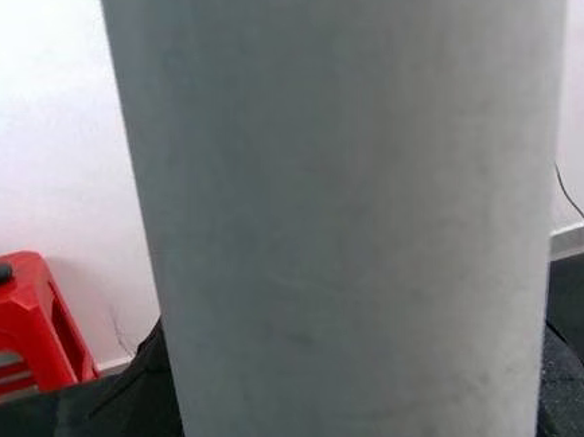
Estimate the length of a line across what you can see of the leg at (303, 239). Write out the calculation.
Actual size ≈ 4.0 cm
Edge pixels: (147, 239), (548, 239)
Size in pixels = 548 − 147 = 401 px
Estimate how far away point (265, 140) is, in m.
0.045
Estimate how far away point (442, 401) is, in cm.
5.0
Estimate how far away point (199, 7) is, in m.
0.043
